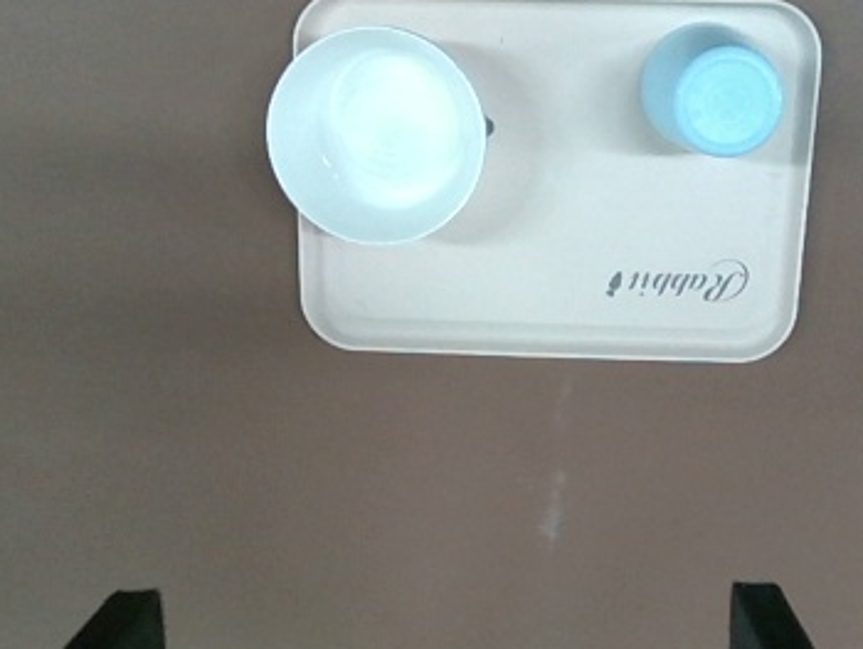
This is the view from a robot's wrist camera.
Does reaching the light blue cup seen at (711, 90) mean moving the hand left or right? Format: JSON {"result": "right"}
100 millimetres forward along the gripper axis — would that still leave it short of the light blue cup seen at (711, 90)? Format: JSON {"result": true}
